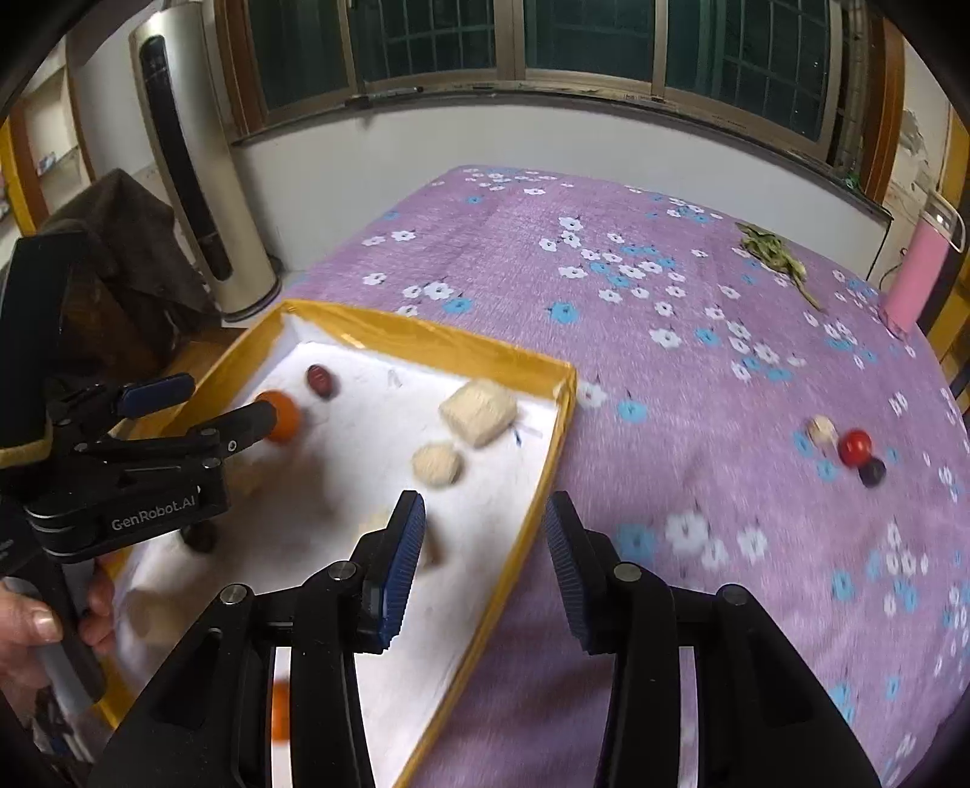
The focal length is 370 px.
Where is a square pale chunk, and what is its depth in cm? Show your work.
Location: (479, 411)
Opposite edges: (460, 387), (499, 433)
Apparent span = √((499 - 460)² + (433 - 387)²) = 60 px
True span ≈ 3.3 cm
Depth = focal length · true span / apparent span = 370 · 3.3 / 60 = 20.4 cm
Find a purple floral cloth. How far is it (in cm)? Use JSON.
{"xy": [705, 365], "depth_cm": 24.3}
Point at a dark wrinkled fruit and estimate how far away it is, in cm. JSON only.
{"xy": [318, 376], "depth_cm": 23.4}
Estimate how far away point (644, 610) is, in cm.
6.2
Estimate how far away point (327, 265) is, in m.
0.343
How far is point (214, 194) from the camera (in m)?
1.113
